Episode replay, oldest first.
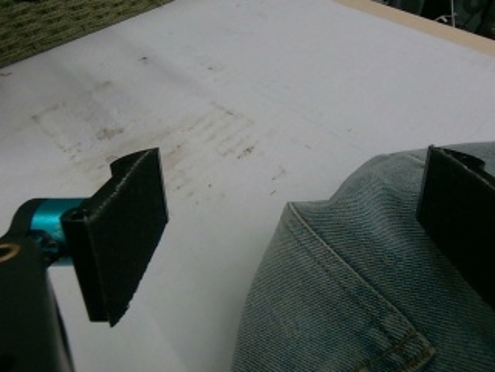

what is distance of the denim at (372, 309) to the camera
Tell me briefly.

Around 4.5 inches.

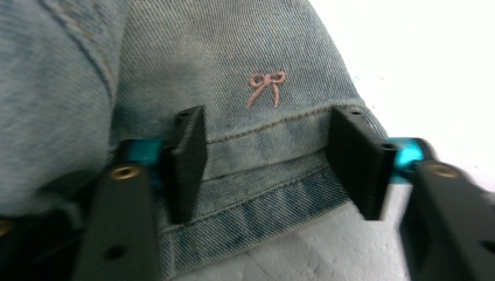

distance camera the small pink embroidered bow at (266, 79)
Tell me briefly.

Somewhere near 3.9 inches.

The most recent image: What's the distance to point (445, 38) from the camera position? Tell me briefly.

4.9 inches or so.

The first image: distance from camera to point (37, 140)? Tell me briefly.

Approximately 11.1 inches.

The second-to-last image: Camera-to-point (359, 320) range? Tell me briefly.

4.5 inches, roughly.

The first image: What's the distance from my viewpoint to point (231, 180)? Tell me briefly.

That's 9.4 inches.

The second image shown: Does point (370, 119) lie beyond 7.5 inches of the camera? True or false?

false

